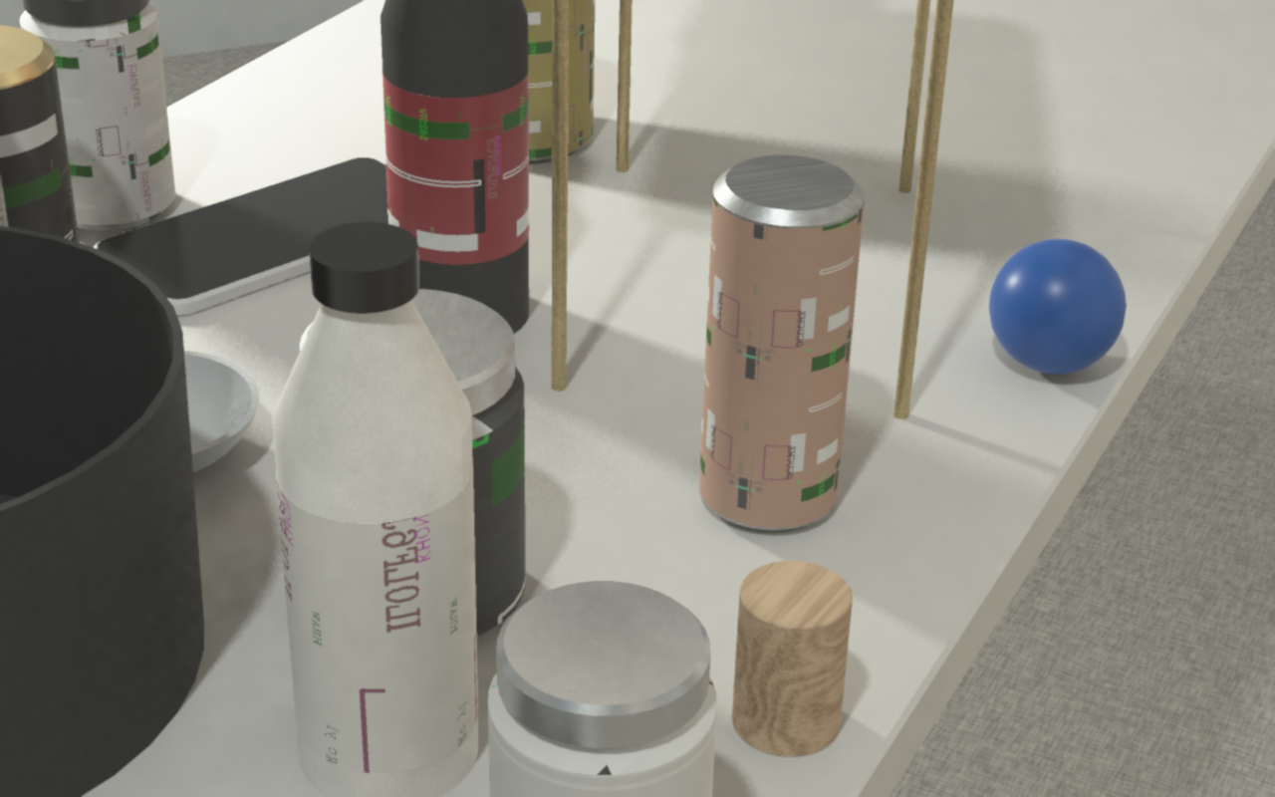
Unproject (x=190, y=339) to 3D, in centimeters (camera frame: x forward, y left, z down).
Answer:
(88.9, 19.2, -2.5)

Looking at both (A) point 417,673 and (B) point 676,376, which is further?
(B) point 676,376

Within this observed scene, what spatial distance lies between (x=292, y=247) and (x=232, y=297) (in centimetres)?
4.3

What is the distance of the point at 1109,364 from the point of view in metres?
0.889

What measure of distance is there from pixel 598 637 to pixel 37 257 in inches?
10.96

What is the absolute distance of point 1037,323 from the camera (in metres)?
0.849

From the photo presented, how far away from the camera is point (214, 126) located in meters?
1.077

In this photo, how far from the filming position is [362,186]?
1001 mm

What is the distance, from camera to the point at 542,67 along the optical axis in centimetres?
101.6

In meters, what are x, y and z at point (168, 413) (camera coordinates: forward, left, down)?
(0.634, 0.143, 0.005)

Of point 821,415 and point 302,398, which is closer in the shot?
point 302,398

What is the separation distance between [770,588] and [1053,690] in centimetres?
134.9

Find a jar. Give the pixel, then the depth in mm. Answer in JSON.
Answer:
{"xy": [602, 696], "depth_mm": 542}

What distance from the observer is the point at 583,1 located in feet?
3.330

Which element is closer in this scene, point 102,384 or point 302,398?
point 302,398

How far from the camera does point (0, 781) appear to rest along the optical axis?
2.036ft

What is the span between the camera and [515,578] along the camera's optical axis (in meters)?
0.716

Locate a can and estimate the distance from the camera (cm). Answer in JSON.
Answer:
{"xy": [778, 340], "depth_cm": 72.8}

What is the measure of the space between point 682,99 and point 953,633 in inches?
18.60
